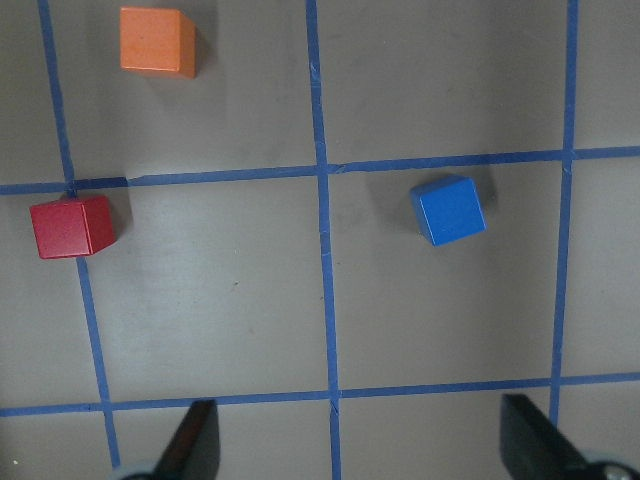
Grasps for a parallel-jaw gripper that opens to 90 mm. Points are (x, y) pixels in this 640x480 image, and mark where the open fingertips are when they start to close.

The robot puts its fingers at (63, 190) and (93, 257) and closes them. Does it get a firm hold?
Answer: Yes

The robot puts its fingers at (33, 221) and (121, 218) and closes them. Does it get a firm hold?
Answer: Yes

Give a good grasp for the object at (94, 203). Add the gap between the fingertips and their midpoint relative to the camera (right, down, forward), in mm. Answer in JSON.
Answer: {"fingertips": [[69, 188], [87, 261]], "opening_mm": 71, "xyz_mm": [-231, -14, 440]}

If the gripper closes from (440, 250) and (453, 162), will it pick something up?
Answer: Yes

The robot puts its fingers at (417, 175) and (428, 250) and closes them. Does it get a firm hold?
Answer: Yes

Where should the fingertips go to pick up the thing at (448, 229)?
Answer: [[407, 220], [480, 195]]

